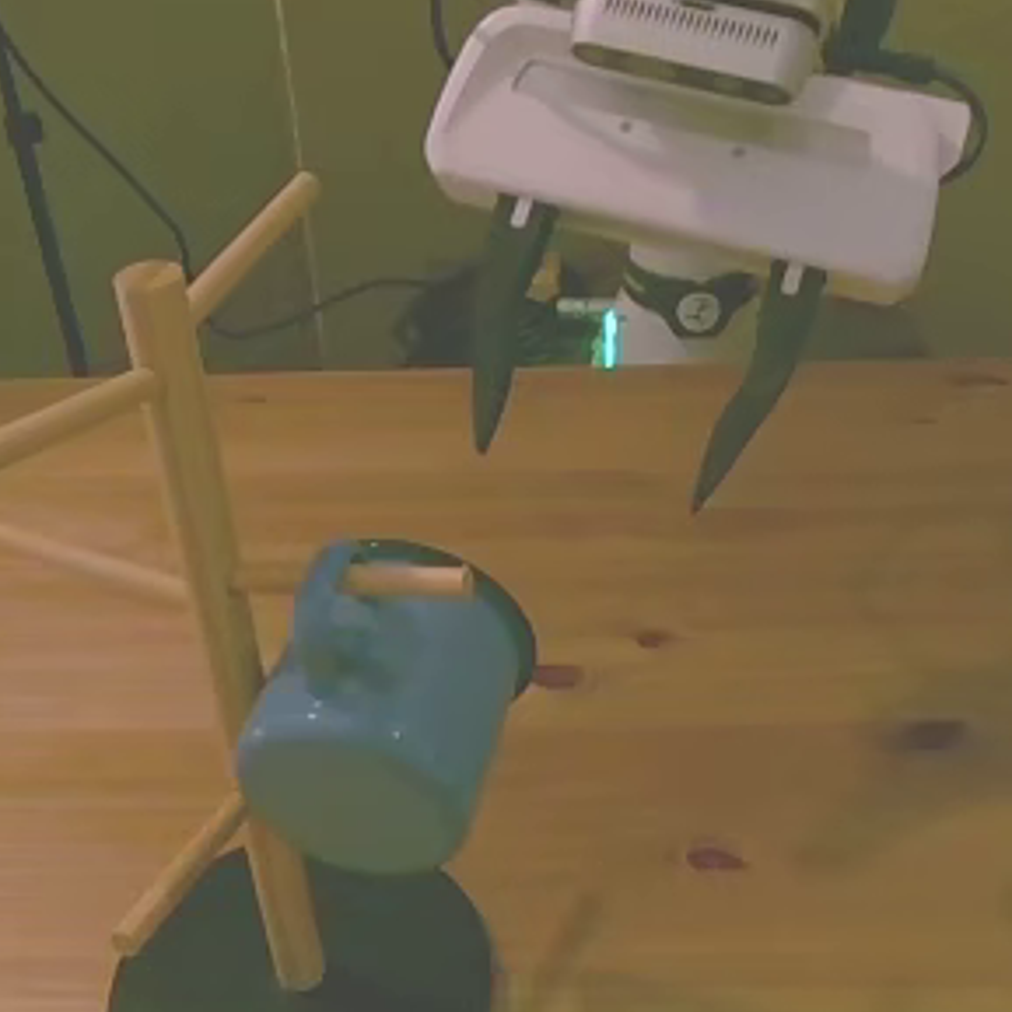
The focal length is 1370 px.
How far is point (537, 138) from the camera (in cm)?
53.5
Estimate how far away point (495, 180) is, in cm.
54.5
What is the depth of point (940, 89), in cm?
52.3
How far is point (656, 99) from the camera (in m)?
0.532
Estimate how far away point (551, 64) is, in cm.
54.3
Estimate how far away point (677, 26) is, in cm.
52.1
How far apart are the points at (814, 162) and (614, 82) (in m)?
0.085
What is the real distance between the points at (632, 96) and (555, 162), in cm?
4.0
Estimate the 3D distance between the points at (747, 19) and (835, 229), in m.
0.086
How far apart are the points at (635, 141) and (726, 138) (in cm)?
3.5
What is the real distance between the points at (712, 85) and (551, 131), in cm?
6.4
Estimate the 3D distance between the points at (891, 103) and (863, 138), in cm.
1.6
